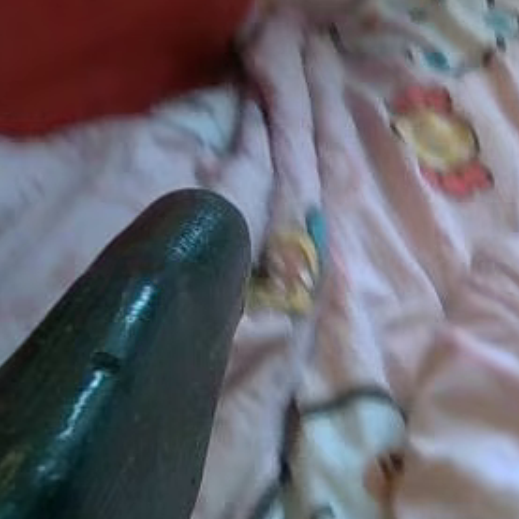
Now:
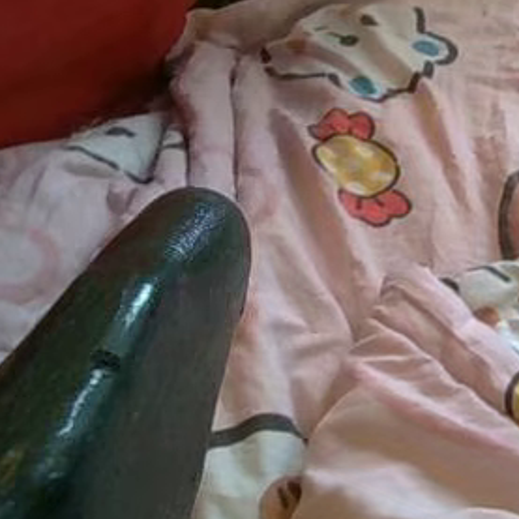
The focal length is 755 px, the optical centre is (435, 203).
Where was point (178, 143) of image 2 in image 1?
[259, 117]
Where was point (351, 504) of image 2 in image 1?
[460, 475]
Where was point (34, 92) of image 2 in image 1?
[118, 69]
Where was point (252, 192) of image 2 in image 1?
[336, 165]
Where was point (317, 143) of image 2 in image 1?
[395, 117]
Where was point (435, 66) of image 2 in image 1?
[507, 40]
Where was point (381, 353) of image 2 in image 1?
[478, 324]
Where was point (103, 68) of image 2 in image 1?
[181, 45]
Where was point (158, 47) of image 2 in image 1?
[227, 24]
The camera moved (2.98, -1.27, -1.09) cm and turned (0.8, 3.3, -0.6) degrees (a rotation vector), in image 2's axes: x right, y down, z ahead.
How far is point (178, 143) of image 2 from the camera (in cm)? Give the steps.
In image 1: (259, 117)
Lens distortion: small
With the camera's turn undone = (259, 117) rotated by (-0.8, -3.3, 0.6) degrees = (214, 124)
Shift in x = 214 - 178 = 36 px
Pixels from centre = 214 - 435 = -221 px
Depth = (focal length * move right - pixels from centre * move ahead) / shift = (755 * 2.98 - (-221) * (-1.09)) / 36 = (2249.9 - 240.89) / 36 = 2009.01 / 36 = 55.8 cm
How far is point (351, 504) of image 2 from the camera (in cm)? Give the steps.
In image 1: (460, 475)
Lens distortion: small
With the camera's turn undone = (460, 475) rotated by (-0.8, -3.3, 0.6) degrees = (414, 487)
Shift in x = 414 - 351 = 63 px
Pixels from centre = 414 - 435 = -21 px
Depth = (focal length * move right - pixels from centre * move ahead) / shift = (755 * 2.98 - (-21) * (-1.09)) / 63 = (2249.9 - 22.89) / 63 = 2227.01 / 63 = 35.3 cm
